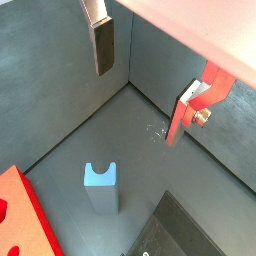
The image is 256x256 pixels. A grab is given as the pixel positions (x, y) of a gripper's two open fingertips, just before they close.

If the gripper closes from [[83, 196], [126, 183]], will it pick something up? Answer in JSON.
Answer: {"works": true}

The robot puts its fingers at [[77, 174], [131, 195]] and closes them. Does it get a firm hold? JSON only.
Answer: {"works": true}

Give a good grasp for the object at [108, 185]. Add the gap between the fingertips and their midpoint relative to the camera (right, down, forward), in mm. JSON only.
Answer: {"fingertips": [[74, 194], [133, 176]], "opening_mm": 83, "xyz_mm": [-28, 59, 219]}

